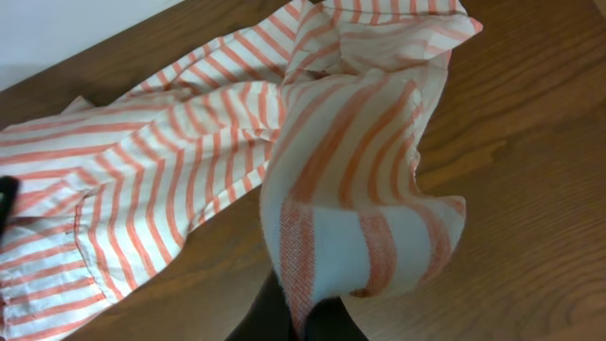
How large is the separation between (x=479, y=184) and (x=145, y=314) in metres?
0.41

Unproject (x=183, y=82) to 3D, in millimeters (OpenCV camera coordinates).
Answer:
(-143, -105, 373)

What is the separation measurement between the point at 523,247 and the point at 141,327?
0.44 m

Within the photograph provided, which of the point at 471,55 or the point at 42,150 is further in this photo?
the point at 471,55

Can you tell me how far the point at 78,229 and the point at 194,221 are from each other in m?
0.13

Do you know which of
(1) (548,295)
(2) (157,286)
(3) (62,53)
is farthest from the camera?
(3) (62,53)

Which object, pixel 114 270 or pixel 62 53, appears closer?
pixel 114 270

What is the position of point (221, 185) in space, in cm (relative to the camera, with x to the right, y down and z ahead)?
(-9.0, 1.8, 35.0)

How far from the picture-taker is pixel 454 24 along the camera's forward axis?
1.046 feet

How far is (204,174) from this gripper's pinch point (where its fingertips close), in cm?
27.8

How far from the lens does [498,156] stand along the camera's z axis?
33.4cm

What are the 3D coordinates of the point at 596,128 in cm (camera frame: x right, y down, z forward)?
(31.5, -4.3, 32.4)

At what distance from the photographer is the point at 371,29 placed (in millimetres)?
338

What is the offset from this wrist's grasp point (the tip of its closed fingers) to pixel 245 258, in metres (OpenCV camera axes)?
(-0.063, 0.069, 0.263)

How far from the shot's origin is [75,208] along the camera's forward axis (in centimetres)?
34.2

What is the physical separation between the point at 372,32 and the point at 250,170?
0.669 ft

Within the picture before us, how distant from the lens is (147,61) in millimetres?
405

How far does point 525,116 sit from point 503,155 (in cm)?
5.1

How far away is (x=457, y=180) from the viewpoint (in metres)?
0.34

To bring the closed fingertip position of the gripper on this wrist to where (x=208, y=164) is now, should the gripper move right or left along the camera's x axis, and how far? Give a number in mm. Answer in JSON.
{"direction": "left", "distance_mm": 104}

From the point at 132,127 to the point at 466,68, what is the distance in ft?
1.24

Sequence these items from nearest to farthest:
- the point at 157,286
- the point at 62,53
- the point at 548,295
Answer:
1. the point at 548,295
2. the point at 157,286
3. the point at 62,53

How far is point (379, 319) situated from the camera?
33.1 centimetres

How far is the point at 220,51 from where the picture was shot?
369mm

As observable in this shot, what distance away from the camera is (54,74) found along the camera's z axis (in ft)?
1.38

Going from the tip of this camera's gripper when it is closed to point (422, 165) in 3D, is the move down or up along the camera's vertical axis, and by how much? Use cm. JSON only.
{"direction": "up", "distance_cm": 3.9}
